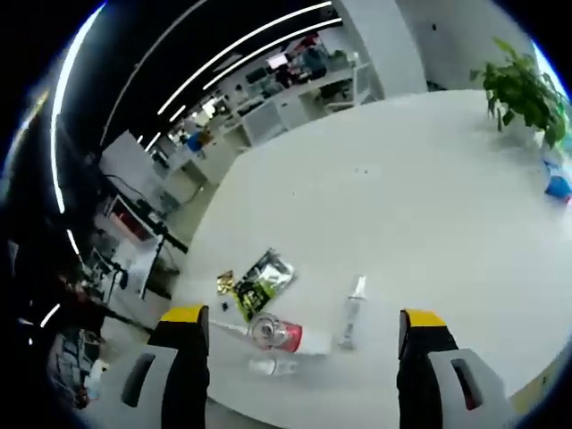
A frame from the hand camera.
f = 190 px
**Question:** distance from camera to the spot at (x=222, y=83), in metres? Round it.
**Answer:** Approximately 4.06 metres.

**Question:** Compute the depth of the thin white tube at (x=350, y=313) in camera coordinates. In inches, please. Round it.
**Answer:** Approximately 10 inches.

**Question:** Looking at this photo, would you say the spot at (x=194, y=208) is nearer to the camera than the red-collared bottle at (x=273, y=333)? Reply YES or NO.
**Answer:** NO.

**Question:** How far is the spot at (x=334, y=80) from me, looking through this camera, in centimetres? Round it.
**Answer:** Approximately 172 centimetres.

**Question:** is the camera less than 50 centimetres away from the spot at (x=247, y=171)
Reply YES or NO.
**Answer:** NO.

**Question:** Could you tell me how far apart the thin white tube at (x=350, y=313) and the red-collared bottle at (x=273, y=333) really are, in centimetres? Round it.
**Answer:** Approximately 15 centimetres.

